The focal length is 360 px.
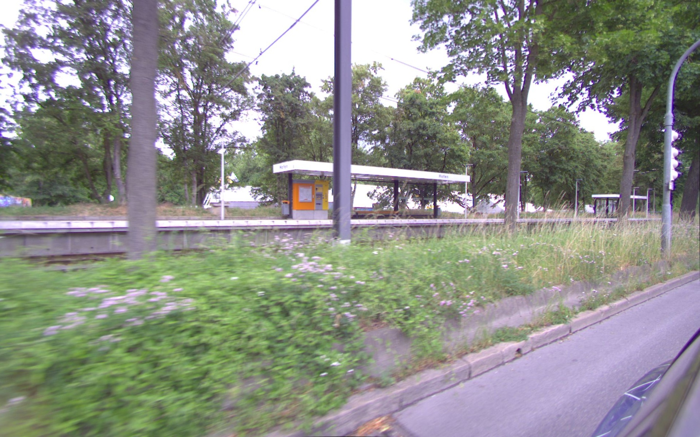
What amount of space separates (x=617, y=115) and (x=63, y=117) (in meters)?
30.1

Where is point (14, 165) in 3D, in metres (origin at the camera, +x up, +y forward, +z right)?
(2.15, 16.70, -15.26)

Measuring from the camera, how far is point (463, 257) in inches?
194

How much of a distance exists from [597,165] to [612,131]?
105 ft

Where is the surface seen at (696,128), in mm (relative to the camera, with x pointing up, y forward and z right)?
(3748, 16386, 15911)

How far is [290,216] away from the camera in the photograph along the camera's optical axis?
63.1 ft

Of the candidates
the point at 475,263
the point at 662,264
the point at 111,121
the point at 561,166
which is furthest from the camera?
the point at 561,166

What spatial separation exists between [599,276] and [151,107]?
7.21 m

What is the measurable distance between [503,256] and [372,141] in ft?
83.7

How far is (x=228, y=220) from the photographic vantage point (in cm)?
1501

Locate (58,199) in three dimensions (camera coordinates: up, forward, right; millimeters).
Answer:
(1734, 42677, -33845)

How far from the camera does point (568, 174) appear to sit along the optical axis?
4294cm

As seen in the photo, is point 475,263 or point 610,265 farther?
point 610,265

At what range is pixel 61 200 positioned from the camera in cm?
4434

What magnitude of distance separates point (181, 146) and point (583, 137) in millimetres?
44959

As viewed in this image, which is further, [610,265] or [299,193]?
[299,193]

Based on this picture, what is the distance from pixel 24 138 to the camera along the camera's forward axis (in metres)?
16.1

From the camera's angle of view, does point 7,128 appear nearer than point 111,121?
No

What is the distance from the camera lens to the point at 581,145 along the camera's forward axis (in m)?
39.3

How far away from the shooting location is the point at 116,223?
41.6 feet

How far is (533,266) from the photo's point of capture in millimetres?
5566

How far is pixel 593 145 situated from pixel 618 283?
146ft

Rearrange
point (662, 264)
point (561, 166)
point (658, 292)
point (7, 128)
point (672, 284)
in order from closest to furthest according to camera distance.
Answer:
point (658, 292) < point (672, 284) < point (662, 264) < point (7, 128) < point (561, 166)
